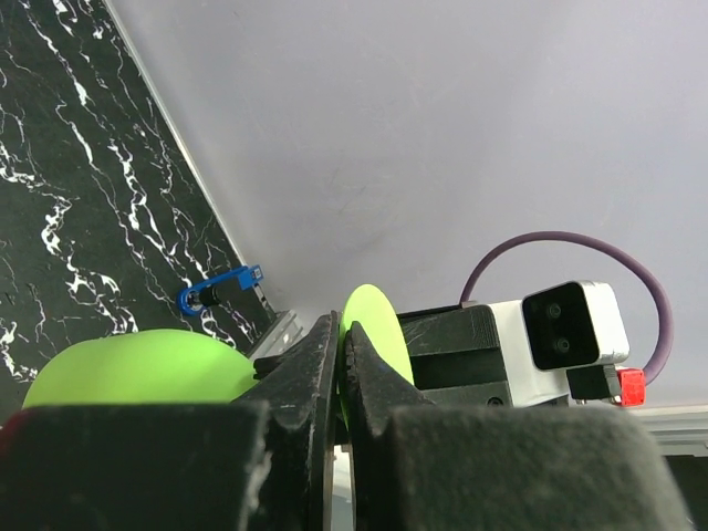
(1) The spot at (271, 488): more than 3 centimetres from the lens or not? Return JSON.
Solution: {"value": true}
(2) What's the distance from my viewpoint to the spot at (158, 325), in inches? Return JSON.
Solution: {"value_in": 21.0}
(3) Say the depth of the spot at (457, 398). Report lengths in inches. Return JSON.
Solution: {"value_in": 8.2}
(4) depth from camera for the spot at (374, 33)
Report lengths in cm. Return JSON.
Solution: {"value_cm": 51.7}
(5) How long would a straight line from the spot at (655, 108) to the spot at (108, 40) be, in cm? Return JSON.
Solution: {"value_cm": 66.3}
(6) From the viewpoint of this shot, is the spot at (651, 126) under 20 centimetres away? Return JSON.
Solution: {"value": false}
